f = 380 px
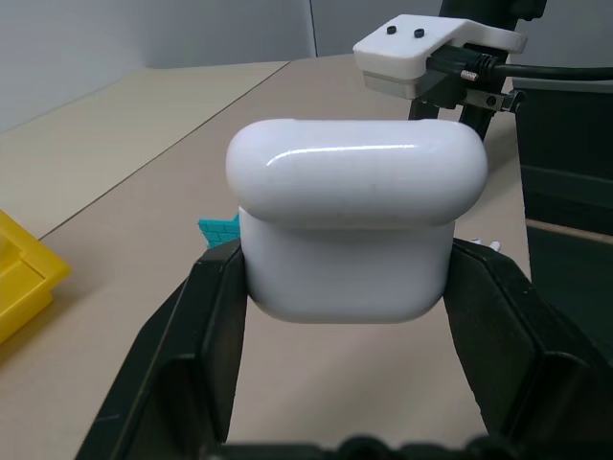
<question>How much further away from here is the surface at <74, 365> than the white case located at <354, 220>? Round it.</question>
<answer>14 cm</answer>
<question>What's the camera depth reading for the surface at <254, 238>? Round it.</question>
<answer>8 cm</answer>
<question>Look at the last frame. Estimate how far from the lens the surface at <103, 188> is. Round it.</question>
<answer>39 cm</answer>
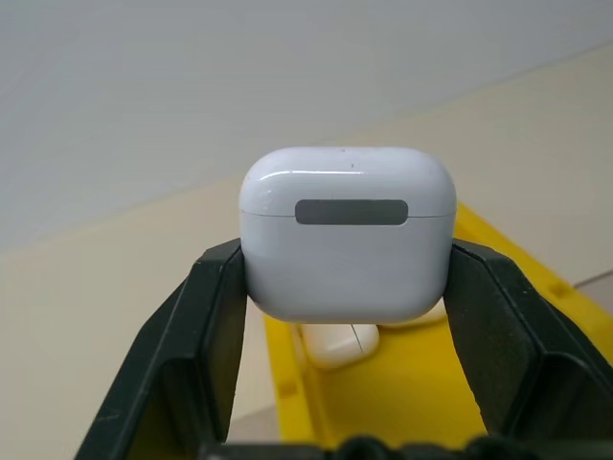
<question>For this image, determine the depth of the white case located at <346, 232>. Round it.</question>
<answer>8 cm</answer>
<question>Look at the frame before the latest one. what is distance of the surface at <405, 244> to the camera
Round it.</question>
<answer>8 cm</answer>
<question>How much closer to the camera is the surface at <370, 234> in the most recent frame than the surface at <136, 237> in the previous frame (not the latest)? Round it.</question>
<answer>22 cm</answer>
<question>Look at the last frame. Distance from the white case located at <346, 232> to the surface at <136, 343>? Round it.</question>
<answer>5 cm</answer>
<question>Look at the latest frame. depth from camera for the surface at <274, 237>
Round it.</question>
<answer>8 cm</answer>
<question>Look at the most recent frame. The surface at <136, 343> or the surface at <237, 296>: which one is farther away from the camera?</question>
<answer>the surface at <237, 296></answer>
